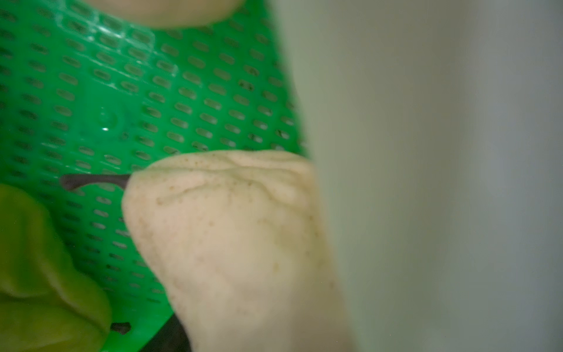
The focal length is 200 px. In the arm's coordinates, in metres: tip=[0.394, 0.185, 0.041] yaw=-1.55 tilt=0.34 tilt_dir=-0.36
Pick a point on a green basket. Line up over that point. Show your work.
Green basket: at (118, 94)
Where the gripper would land: (275, 261)
Gap right in the picture: about -0.070 m
Gap up in the picture: about 0.082 m
Picture right, in the arm's axes = (cos(yaw), sin(yaw)) = (cos(-1.55), sin(-1.55)) = (0.021, -1.000)
Picture up, in the arm's axes = (-sin(yaw), cos(yaw)) = (1.000, 0.021)
Move = gap right * picture right + gap up * picture up = -0.070 * (0.021, -1.000) + 0.082 * (1.000, 0.021) = (0.081, 0.072) m
New position = tip + move = (0.394, 0.185) + (0.081, 0.072) = (0.475, 0.257) m
Distance to move = sqrt(0.081^2 + 0.072^2) = 0.108 m
Lined up before moving (within 0.02 m)? 0.108 >= 0.02, so no
